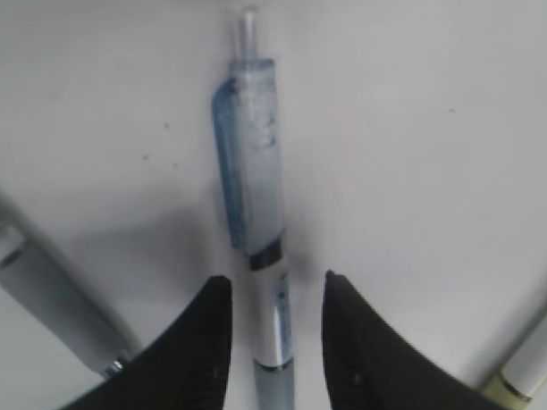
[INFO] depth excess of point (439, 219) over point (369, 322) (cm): 3
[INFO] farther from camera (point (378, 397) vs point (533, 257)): point (533, 257)
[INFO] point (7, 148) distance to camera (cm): 10
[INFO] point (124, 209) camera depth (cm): 11
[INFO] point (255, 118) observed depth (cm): 10
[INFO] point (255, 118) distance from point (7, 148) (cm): 6
